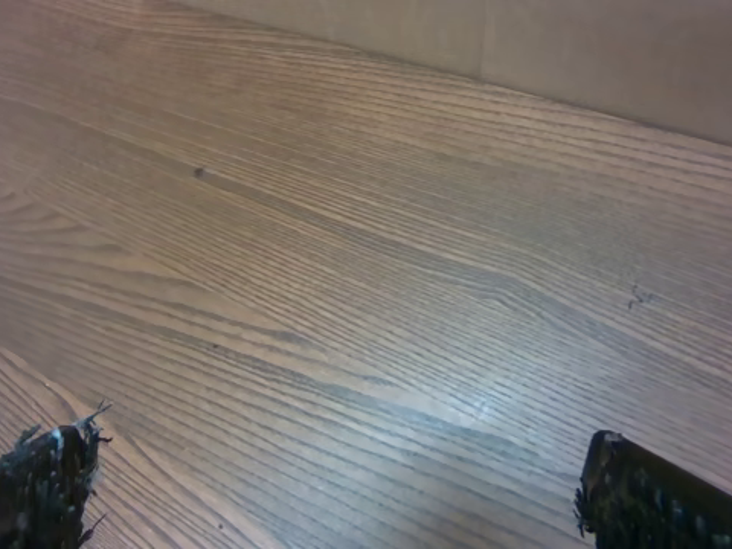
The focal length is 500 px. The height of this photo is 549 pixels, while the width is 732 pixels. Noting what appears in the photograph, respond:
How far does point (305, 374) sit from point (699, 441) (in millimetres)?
247

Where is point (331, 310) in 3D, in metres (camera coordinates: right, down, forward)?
(-0.026, 0.026, 0.366)

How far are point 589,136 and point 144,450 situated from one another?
0.405m

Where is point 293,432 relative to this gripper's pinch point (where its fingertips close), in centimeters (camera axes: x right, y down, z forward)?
(-4.6, 7.4, 24.3)

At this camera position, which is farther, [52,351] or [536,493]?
[52,351]

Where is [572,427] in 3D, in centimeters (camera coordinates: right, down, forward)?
(12.8, 9.5, 31.3)

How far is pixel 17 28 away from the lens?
551 millimetres

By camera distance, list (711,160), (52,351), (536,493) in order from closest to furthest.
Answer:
1. (536,493)
2. (711,160)
3. (52,351)

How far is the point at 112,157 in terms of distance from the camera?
45.5 cm

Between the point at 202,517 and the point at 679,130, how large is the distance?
436 millimetres

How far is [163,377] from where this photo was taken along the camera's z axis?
1.206 feet

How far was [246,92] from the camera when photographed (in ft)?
1.494

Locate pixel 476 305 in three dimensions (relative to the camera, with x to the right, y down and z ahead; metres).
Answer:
(0.077, 0.022, 0.349)

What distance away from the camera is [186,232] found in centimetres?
41.1

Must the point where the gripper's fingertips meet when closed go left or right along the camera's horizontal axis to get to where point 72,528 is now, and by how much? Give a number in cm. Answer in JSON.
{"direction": "left", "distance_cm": 4.7}

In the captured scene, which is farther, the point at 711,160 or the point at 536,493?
the point at 711,160

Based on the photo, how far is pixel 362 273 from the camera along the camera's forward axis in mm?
372

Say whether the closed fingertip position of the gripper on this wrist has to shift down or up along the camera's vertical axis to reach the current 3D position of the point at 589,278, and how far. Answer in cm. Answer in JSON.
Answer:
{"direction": "up", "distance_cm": 3.2}

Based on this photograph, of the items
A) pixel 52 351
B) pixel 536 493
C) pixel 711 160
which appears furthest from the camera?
pixel 52 351

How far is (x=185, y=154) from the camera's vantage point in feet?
1.449

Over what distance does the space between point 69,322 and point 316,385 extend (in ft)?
0.722

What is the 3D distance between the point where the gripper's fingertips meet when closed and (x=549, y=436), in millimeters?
257

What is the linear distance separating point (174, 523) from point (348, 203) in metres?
0.262

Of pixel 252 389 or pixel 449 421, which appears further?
pixel 252 389

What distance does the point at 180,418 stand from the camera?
0.354 metres

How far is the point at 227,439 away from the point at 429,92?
1.047 ft

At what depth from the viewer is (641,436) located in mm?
305
